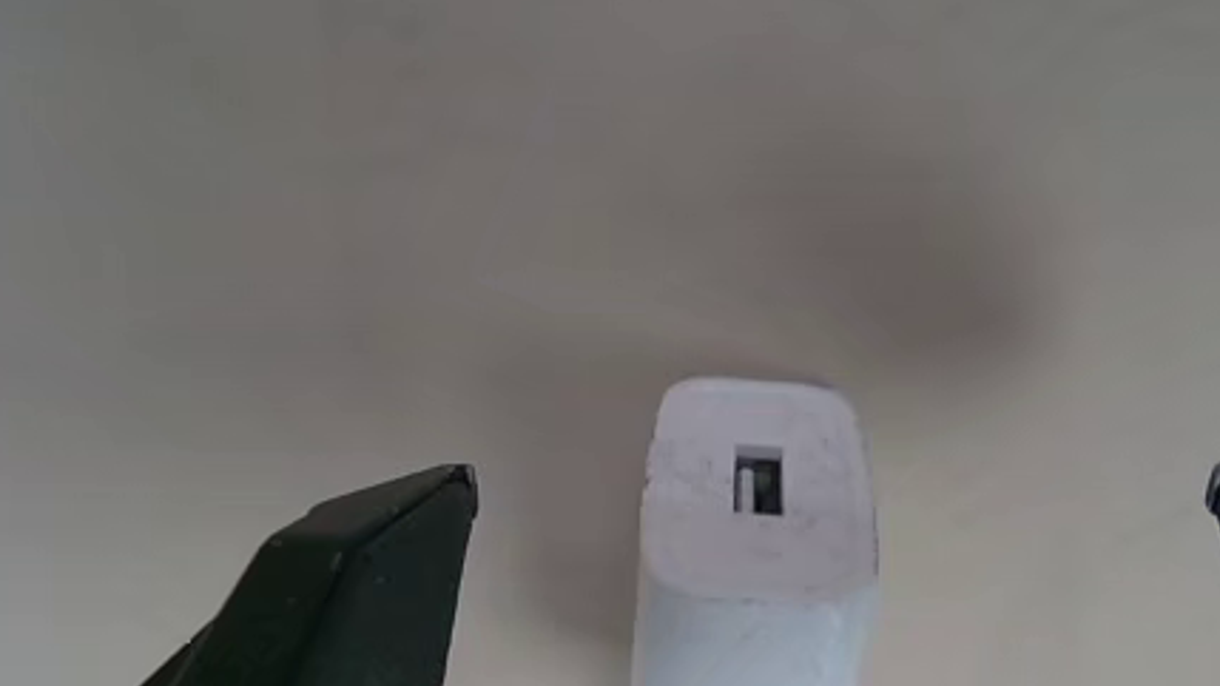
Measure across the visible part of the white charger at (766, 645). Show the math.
True span ~ 1.9 cm
Endpoints: (635, 637), (862, 651)
Span in pixels = sqrt((862 - 635)**2 + (651 - 637)**2) = 227 px
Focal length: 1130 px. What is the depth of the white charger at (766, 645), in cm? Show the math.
Distance = focal length * true span / span in pixels = 1130 * 1.9 / 227 = 9.5 cm
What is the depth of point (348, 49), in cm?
9.7
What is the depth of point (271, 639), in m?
0.07
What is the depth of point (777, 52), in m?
0.10
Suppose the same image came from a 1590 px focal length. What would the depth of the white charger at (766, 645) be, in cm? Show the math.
Distance = focal length * true span / span in pixels = 1590 * 1.9 / 227 = 13.3 cm
